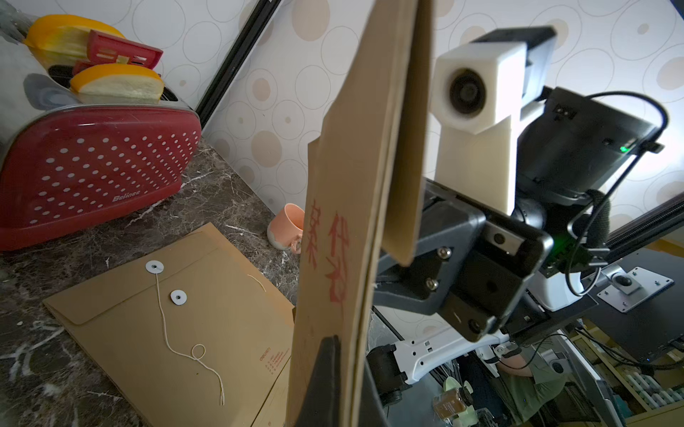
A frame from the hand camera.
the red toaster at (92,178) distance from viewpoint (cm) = 30.1
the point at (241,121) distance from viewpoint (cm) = 74.9
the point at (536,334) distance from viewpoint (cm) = 38.3
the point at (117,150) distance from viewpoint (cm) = 30.1
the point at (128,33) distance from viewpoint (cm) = 45.1
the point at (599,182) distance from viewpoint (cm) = 15.6
